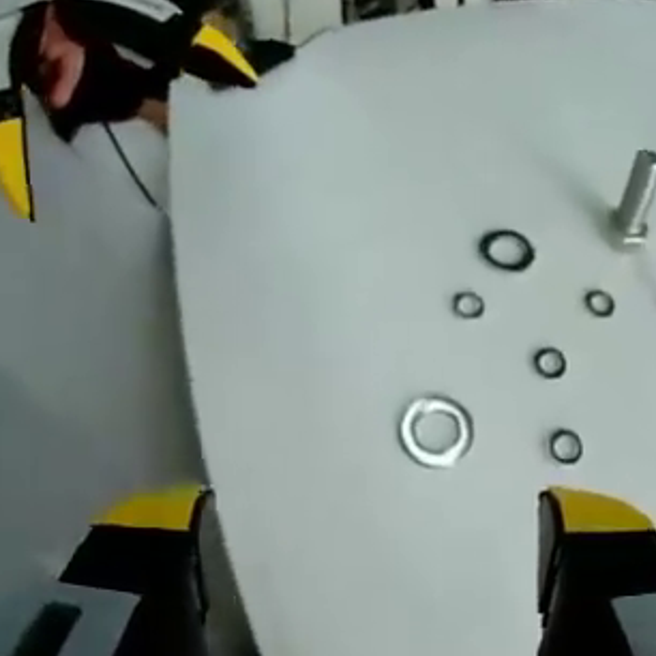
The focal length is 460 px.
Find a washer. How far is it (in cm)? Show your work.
Pixel: (427, 406)
Edges: (399, 431), (470, 431)
Size in pixels = 470 − 399 = 71 px
Actual size ≈ 3.3 cm
Depth = focal length × actual size ÷ size in pixels = 460 × 3.3 ÷ 71 = 21.4 cm
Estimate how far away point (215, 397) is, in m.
0.23
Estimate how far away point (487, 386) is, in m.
0.21
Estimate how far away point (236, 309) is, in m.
0.26
